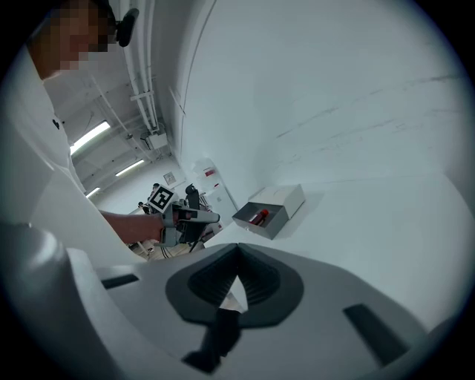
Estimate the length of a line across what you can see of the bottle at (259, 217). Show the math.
Physical span ~ 8.2 cm
Edge pixels: (253, 224), (267, 210)
Apparent span = sqrt((267 - 253)**2 + (224 - 210)**2) = 20 px
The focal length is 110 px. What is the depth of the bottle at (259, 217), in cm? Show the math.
Distance = focal length * physical span / apparent span = 110 * 8.2 / 20 = 45.1 cm
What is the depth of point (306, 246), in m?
0.252
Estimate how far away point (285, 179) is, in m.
0.665
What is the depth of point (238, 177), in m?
1.106
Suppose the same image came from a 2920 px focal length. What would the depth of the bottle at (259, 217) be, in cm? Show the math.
Distance = focal length * physical span / apparent span = 2920 * 8.2 / 20 = 1197.2 cm
